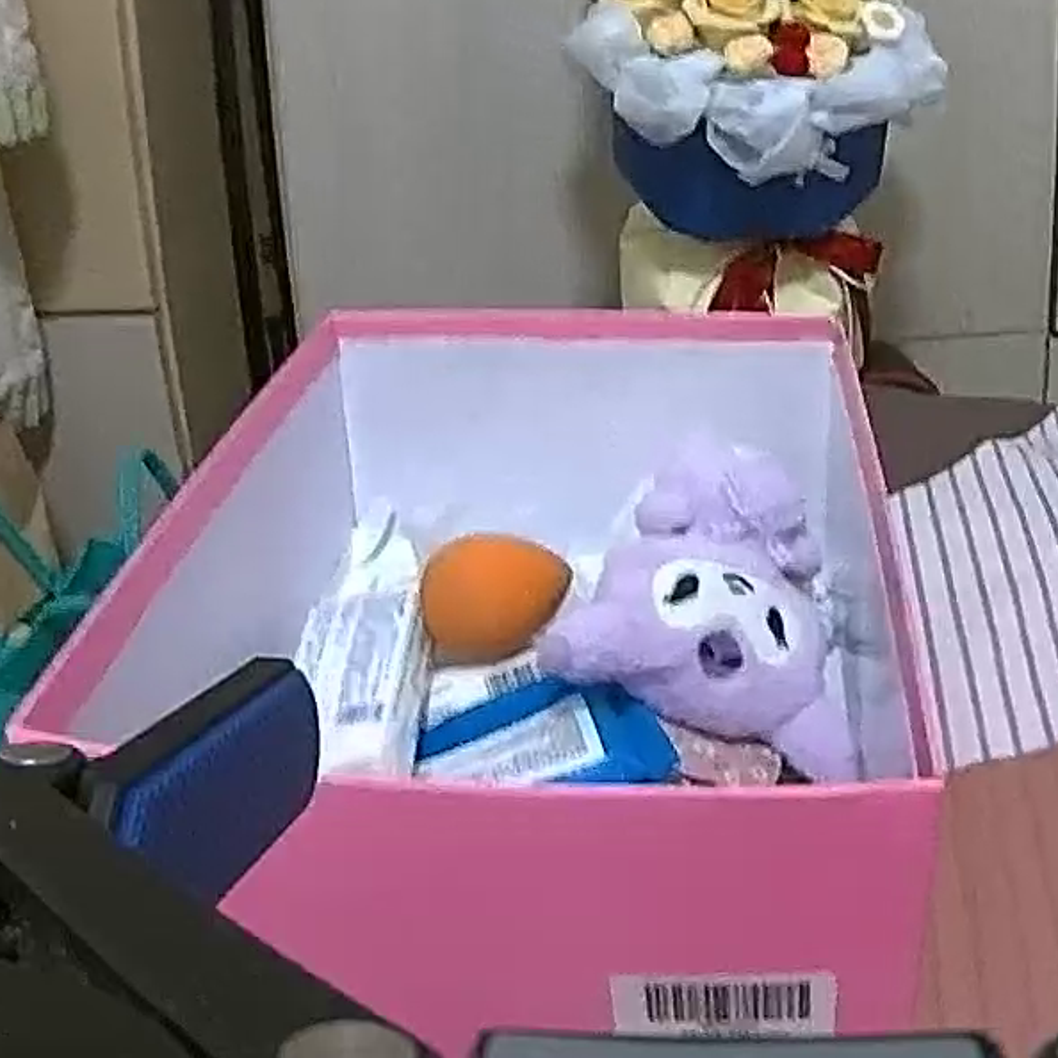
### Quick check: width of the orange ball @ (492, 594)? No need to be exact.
Approximately 47 millimetres

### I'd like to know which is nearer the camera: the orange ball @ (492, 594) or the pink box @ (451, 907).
The pink box

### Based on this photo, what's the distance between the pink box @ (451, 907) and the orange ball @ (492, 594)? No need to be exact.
Approximately 159 millimetres

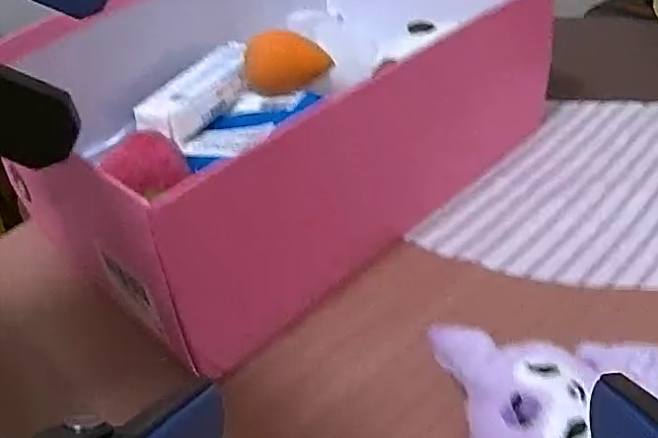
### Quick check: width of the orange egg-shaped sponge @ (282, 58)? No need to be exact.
Approximately 52 millimetres

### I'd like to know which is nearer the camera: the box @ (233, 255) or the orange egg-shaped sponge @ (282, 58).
The box

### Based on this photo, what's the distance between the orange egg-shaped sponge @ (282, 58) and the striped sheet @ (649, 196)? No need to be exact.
Approximately 237 millimetres

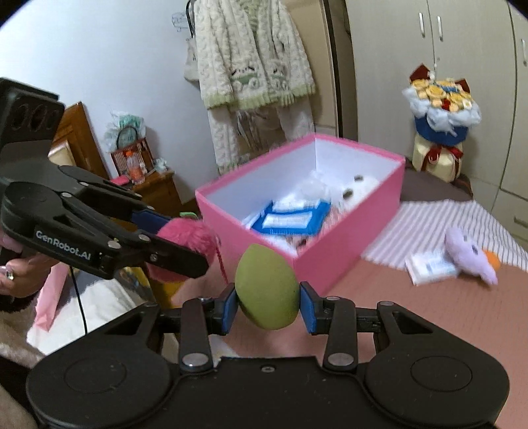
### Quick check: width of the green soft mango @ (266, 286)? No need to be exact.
Approximately 33 millimetres

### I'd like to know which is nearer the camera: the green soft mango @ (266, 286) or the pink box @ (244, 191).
The green soft mango

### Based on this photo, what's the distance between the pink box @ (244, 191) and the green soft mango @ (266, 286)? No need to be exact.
Approximately 315 millimetres

